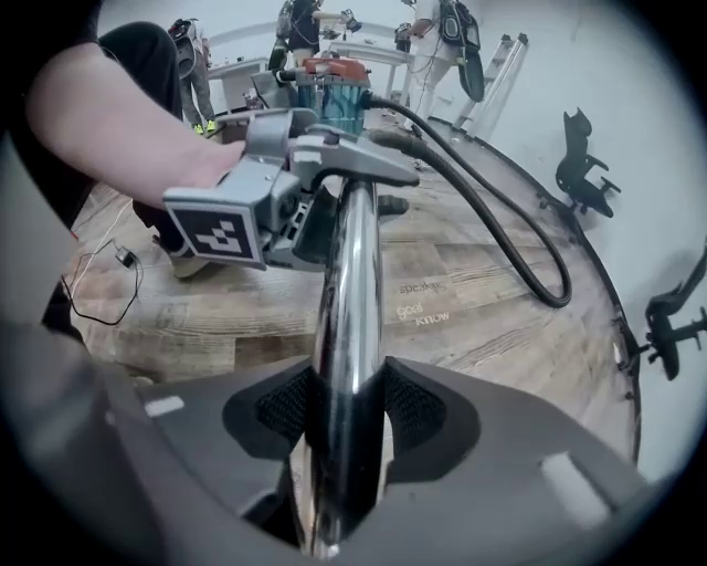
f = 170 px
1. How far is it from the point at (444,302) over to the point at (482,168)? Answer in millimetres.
1405 millimetres
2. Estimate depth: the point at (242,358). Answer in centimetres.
24.7 centimetres
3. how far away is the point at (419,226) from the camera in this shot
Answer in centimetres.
47.4 centimetres
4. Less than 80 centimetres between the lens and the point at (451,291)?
Yes
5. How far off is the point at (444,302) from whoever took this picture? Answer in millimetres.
351 millimetres
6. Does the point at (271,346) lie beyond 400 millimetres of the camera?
No
